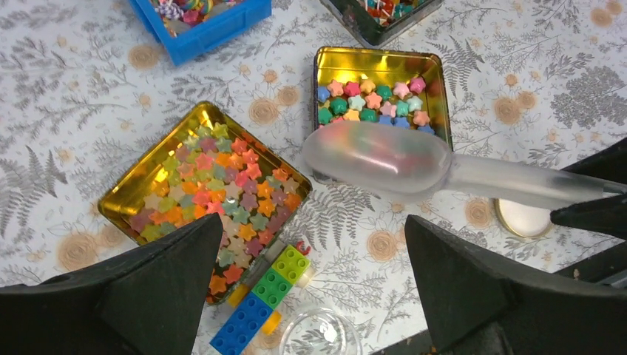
Need the closer of the point at <131, 231> and the point at <53, 23> to the camera. Answer in a sentence. Answer: It's the point at <131, 231>.
What's the range from the camera to the point at <211, 322>? Tell me briefly. Answer: 364 millimetres.
The point at <604, 153> or the point at <388, 56>, farther from camera? Tell me briefly. Answer: the point at <388, 56>
What distance separates the point at <43, 116> from the camera? Tell me briefly. Answer: About 398 millimetres.
Guess how far the point at <165, 112> is from the lens. Answer in a sentence. Answer: It's 418 millimetres away.
